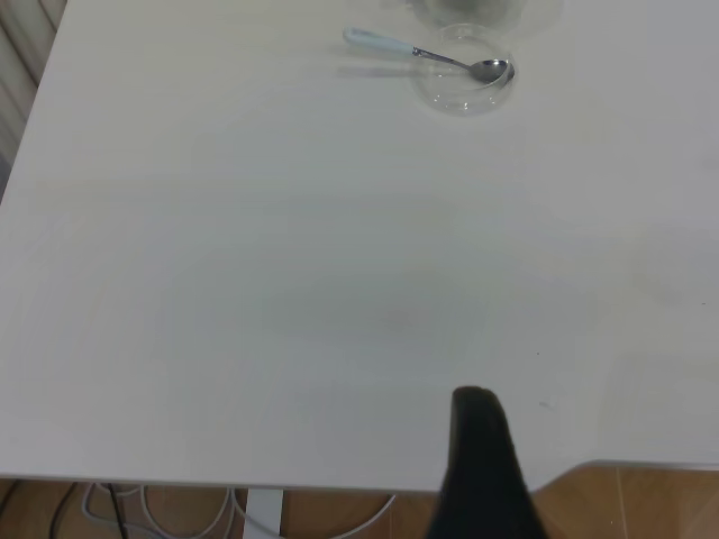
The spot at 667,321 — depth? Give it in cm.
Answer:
The spot at 667,321 appears at a camera distance of 49.8 cm.
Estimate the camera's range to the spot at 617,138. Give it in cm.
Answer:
Seen from the camera, the spot at 617,138 lies at a depth of 56.5 cm.
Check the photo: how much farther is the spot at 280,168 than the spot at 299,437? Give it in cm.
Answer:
With the spot at 299,437 set to zero depth, the spot at 280,168 sits at 9.2 cm.
